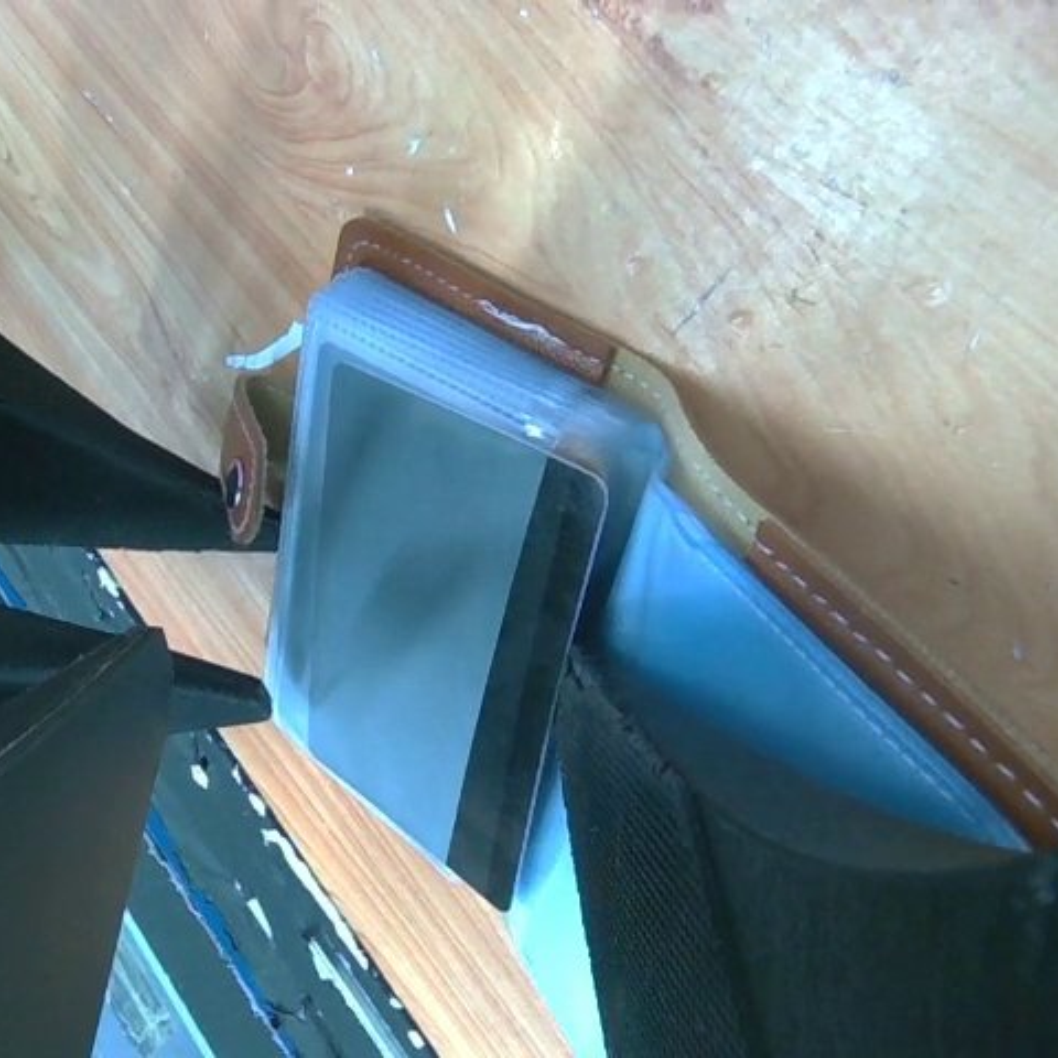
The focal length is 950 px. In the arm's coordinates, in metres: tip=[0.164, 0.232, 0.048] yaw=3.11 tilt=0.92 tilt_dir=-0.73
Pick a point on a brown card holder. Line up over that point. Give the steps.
Brown card holder: at (1037, 794)
Spot straight below the gripper: (401, 626)
Error right in the image ≈ 0.087 m
Error up in the image ≈ 0.001 m
Image right, in the arm's axes = (cos(yaw), sin(yaw)) = (cos(3.11), sin(3.11)) = (-1.000, 0.032)
Image up, in the arm's axes = (-sin(yaw), cos(yaw)) = (-0.032, -1.000)
Move = error right × image right + error up × image up = 0.087 × (-1.000, 0.032) + 0.001 × (-0.032, -1.000) = (-0.087, 0.002) m
Goal = tip + move = (0.164, 0.232) + (-0.087, 0.002) = (0.077, 0.234) m
Length of the move = √((-0.087)² + 0.002²) = 0.087 m
Lined up already (within 0.02 m)? 0.087 ≥ 0.02, so no
